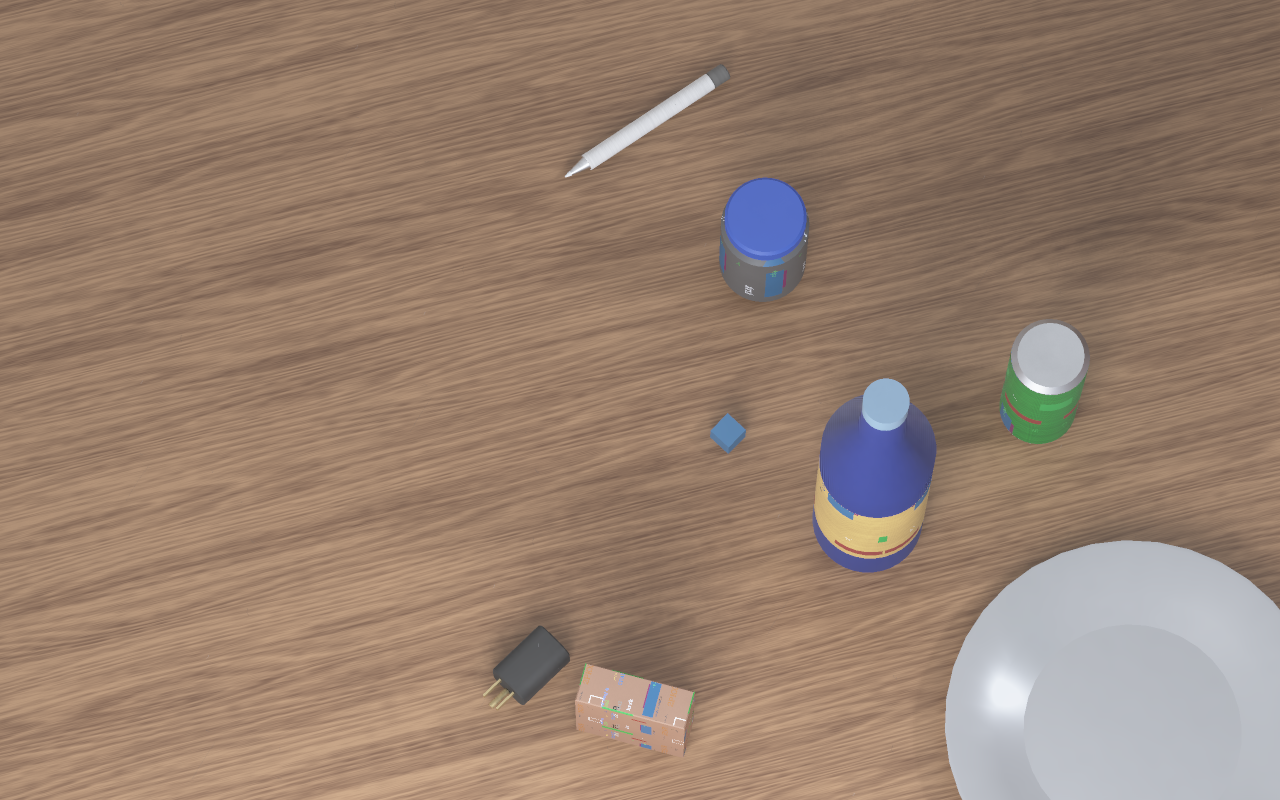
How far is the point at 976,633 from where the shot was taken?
3.853 meters

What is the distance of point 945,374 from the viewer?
392.6 cm

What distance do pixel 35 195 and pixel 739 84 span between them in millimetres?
500

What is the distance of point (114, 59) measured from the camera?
3988 millimetres

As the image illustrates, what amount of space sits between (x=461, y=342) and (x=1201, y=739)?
1.904 ft

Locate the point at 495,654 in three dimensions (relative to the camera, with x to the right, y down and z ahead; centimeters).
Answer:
(-9.9, 17.4, 387.1)

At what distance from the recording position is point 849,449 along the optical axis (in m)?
3.682

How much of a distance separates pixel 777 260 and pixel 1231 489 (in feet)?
1.166

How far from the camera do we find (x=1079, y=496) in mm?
3902

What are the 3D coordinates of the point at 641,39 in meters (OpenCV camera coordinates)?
(0.001, -0.255, 3.992)

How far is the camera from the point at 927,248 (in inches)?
155.53

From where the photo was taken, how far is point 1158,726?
3.854 meters

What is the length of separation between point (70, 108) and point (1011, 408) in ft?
2.288

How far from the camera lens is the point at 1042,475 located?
12.815 ft
